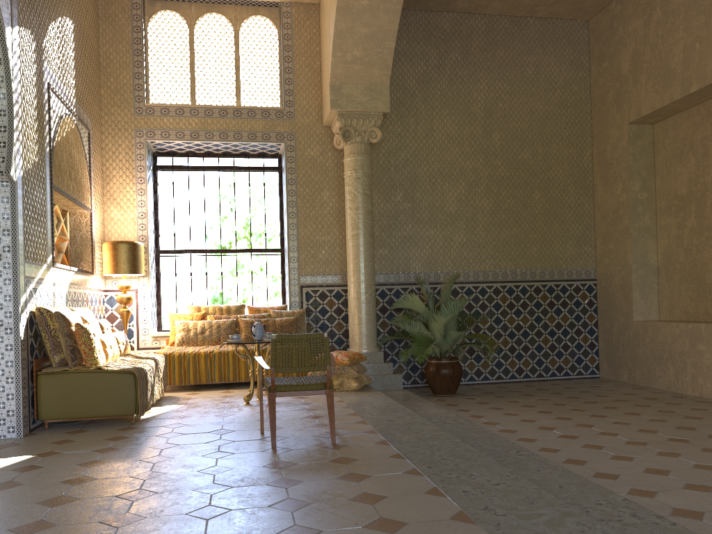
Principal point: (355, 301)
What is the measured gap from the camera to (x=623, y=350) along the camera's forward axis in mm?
13414

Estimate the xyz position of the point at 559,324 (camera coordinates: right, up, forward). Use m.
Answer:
(4.68, -0.53, 14.17)

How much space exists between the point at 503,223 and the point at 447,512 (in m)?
10.5

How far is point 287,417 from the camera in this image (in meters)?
8.33

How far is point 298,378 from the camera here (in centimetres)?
725

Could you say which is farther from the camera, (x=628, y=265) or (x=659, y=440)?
(x=628, y=265)

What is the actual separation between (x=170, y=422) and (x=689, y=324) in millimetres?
9306

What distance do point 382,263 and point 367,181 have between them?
1.89 meters

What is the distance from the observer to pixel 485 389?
13.1m

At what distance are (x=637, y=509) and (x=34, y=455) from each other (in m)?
5.89

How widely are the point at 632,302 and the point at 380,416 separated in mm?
7489

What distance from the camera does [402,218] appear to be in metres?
13.5

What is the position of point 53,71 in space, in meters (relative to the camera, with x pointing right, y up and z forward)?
(-4.53, 3.43, 9.21)

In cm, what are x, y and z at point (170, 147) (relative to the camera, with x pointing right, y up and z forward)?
(-396, 328, 1316)

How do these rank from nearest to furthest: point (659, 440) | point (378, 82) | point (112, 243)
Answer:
point (659, 440), point (112, 243), point (378, 82)

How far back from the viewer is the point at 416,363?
13522 mm

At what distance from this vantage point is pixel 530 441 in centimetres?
810

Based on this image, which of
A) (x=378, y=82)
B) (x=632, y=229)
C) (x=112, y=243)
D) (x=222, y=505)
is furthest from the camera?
(x=632, y=229)

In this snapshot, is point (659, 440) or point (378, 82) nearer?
point (659, 440)

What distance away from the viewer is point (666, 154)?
12797 millimetres

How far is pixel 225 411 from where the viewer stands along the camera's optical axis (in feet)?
29.5

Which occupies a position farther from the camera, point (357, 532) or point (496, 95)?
point (496, 95)

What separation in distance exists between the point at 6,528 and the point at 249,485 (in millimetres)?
1780
